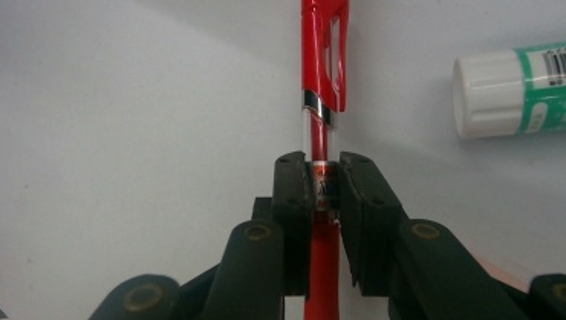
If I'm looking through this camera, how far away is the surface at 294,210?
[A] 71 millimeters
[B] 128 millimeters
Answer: A
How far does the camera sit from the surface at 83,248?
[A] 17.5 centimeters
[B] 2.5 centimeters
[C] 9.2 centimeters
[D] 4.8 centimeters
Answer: A
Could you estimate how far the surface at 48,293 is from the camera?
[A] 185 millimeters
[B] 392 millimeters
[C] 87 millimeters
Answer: A
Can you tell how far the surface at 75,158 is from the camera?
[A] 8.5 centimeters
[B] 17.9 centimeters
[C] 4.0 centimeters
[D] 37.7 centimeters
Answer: B
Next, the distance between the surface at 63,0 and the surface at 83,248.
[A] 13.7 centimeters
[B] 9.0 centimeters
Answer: A
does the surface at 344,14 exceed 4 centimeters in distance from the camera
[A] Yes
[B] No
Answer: A
